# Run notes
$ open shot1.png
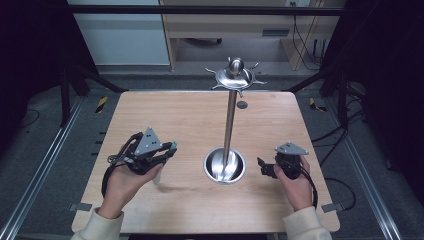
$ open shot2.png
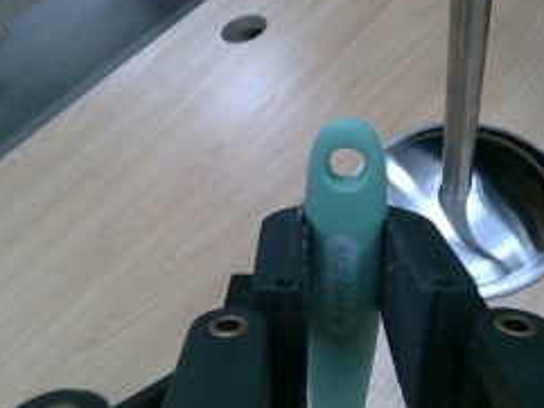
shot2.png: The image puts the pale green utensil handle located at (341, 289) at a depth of 0.105 meters.
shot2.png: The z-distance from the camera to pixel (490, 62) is 0.401 meters.
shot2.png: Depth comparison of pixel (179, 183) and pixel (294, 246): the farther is pixel (179, 183).
